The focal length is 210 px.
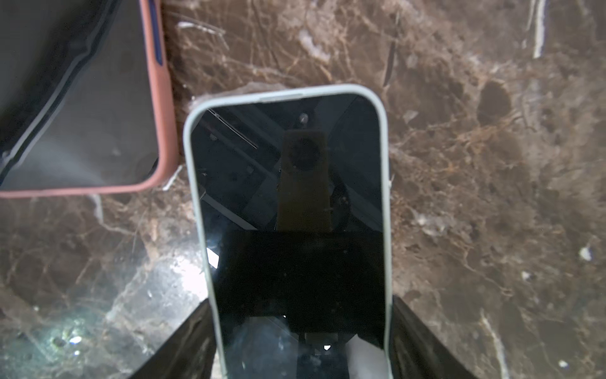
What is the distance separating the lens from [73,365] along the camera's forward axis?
9.8 cm

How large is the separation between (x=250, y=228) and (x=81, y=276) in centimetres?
8.1

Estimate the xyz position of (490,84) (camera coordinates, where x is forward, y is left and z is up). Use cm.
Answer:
(9.1, -8.0, 4.2)

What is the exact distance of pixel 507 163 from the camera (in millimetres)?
96

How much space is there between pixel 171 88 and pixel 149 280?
7.8 cm

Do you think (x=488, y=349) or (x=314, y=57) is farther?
(x=488, y=349)

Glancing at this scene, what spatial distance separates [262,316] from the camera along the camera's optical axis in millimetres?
83

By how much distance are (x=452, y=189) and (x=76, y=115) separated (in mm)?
152

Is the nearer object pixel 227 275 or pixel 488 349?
pixel 227 275

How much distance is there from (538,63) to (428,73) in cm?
4.8

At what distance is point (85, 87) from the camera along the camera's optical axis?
7.5cm

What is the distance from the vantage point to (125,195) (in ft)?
0.294

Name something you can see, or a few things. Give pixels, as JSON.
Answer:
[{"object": "pale-cased phone", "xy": [288, 196]}]

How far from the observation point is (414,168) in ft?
0.308

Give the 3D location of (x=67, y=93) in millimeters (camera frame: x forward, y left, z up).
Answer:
(75, 83, 31)

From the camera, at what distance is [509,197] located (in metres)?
0.098

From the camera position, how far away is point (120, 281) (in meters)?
0.094
